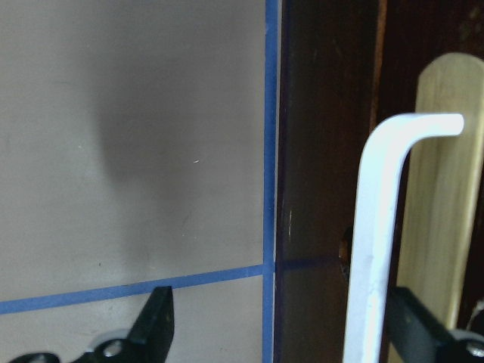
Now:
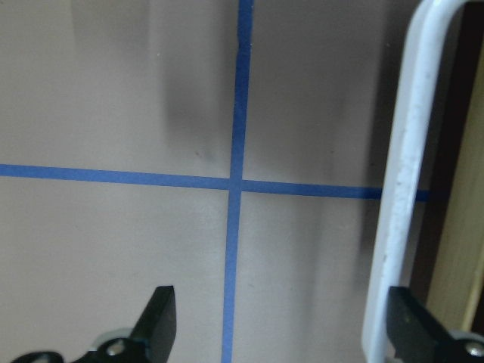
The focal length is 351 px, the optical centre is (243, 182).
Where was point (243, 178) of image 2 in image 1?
out of view
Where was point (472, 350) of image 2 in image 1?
on the gripper
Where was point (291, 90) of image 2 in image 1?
out of view
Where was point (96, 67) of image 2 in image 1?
out of view
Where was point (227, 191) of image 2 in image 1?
out of view
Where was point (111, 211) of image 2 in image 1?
out of view
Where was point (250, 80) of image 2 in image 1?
out of view
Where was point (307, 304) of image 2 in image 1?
out of view
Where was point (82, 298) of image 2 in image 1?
out of view
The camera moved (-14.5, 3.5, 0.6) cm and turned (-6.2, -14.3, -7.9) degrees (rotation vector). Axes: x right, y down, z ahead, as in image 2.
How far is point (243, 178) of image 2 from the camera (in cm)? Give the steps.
Same point in image 1: out of view, so can't triangulate
Depth by eye ≈ 28.2 cm
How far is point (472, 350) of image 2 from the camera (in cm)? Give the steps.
Same point in image 1: it moves with the camera, so can't triangulate
Depth by eye ≈ 9.8 cm
